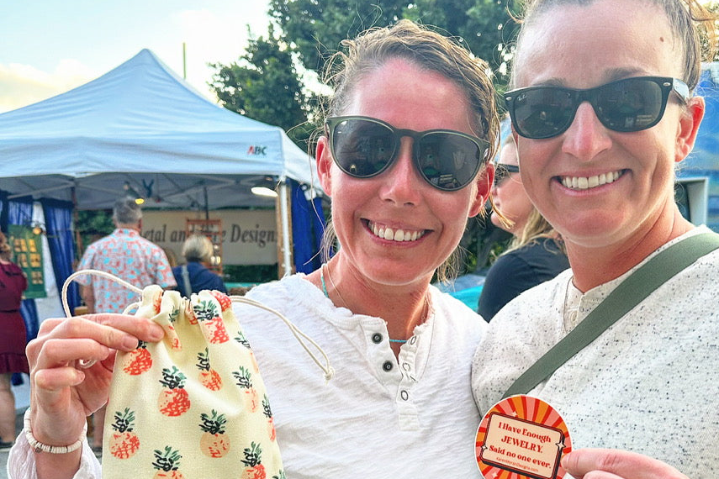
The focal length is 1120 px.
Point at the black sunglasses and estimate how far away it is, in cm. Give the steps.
Location: (604, 100)
Edges: (510, 113), (688, 93)
Size in pixels = √((688 - 510)² + (113 - 93)²) = 179 px
Physical size ≈ 13.9 cm
Depth = focal length × physical size / size in pixels = 1120 × 13.9 / 179 = 87.0 cm
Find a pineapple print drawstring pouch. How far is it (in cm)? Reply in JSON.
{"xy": [189, 415], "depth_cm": 83.4}
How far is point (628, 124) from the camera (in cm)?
87.0
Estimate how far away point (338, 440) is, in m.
0.91
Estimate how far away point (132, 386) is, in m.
0.82
